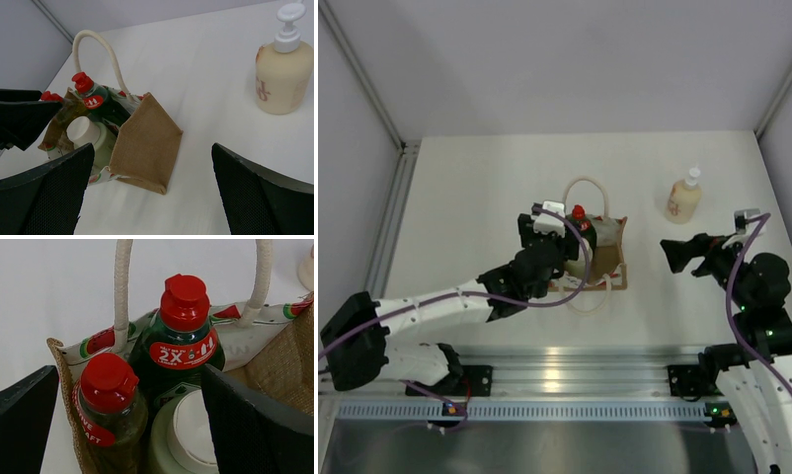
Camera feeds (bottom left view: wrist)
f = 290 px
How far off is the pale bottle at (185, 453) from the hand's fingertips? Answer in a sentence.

The pale bottle at (185, 453) lies roughly 6.6 cm from the fingertips.

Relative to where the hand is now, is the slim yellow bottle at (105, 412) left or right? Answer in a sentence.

To grasp the slim yellow bottle at (105, 412), the jaws have to slide left.

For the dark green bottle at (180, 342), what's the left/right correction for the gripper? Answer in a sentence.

The sideways correction needed to align the end effector with the dark green bottle at (180, 342) is 3.4 cm right.

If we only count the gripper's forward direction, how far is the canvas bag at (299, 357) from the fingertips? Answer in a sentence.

Along the tool axis, the canvas bag at (299, 357) sits beyond the tool tip by 5.5 cm.

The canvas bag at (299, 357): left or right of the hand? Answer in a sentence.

With respect to the fingers, the canvas bag at (299, 357) is located on the right.

